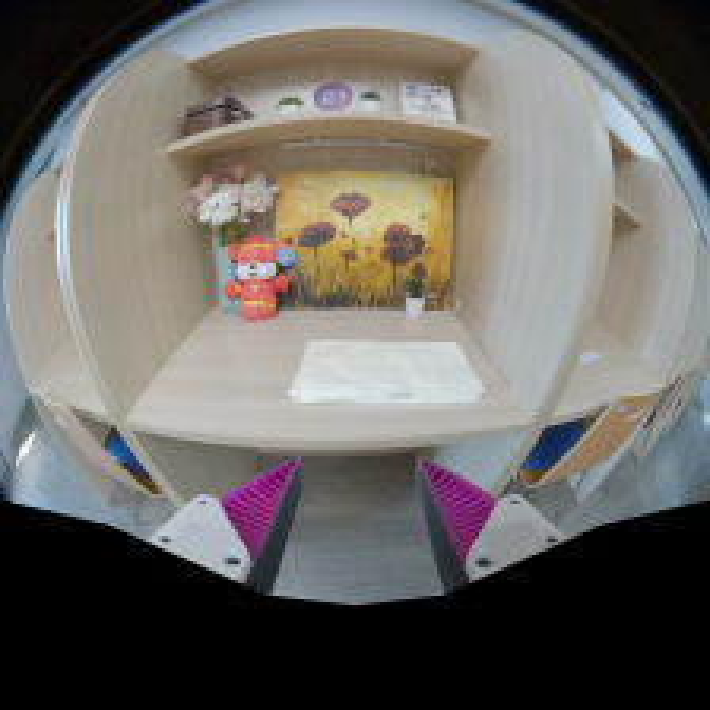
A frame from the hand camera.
Query: Find the distance between pixel (331, 448) and the camera. Roughly is fine.
Result: 0.40 metres
Query: Let me check the distance from pixel (502, 261) to pixel (331, 448). Roughly is fine.
Result: 0.48 metres
Query: Depth of pixel (239, 353) from the viewer? Roughly is fine.
Result: 0.57 metres
Query: Can you estimate how far pixel (239, 353) is from pixel (182, 435)? Roughly is fine.
Result: 0.24 metres
